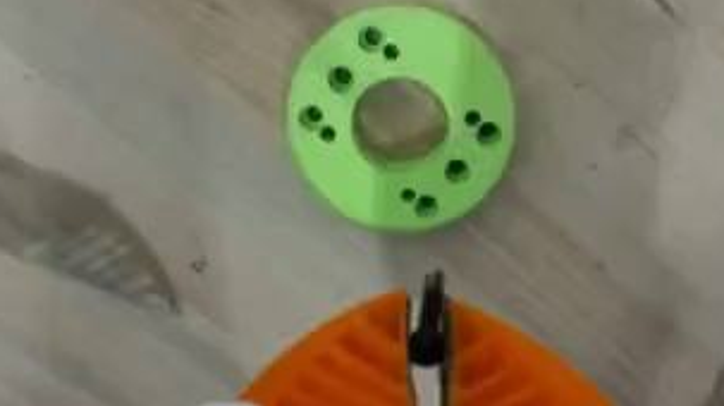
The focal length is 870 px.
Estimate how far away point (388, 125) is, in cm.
35.4
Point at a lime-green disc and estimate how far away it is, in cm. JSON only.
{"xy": [397, 41], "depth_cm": 32.4}
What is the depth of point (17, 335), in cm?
39.8
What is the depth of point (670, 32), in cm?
33.8
